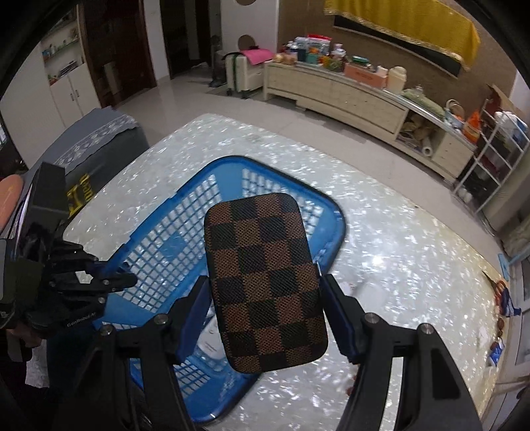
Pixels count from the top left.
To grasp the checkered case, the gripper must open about 6.3 centimeters.
